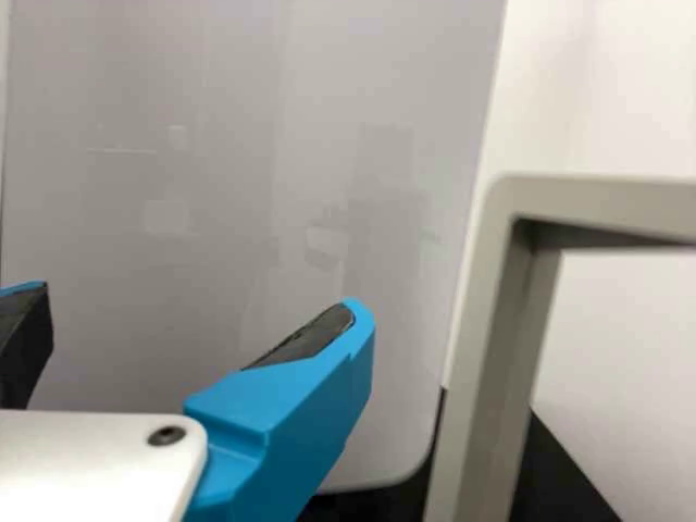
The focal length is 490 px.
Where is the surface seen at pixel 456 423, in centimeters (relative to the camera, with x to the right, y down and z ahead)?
(5.5, 8.2, 24.9)

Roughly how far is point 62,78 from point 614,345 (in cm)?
54.7

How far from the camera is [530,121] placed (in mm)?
629

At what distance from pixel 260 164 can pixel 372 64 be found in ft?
0.268

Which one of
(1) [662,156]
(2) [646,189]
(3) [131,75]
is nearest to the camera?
(2) [646,189]

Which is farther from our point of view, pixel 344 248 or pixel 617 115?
pixel 617 115

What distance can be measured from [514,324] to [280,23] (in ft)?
0.637

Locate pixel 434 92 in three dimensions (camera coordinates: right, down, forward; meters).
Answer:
(0.049, -0.094, 0.277)

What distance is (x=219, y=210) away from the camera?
0.269 m

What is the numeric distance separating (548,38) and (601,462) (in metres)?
0.500

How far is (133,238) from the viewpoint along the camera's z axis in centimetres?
26.5

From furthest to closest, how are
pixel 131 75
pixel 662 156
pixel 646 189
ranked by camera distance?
pixel 662 156
pixel 131 75
pixel 646 189

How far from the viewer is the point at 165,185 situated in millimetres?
263

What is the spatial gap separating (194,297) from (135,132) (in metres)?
0.093

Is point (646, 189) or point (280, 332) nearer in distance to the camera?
point (646, 189)

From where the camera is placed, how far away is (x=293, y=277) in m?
0.284

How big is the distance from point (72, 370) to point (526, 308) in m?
0.245

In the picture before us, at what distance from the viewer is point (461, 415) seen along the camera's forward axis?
0.806 feet

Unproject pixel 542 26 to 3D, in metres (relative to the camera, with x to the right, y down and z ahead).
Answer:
(0.243, -0.293, 0.618)

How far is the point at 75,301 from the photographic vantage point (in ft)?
0.866

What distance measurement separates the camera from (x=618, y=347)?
20.65 inches

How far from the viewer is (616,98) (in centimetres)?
51.5

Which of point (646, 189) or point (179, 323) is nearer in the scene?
point (646, 189)
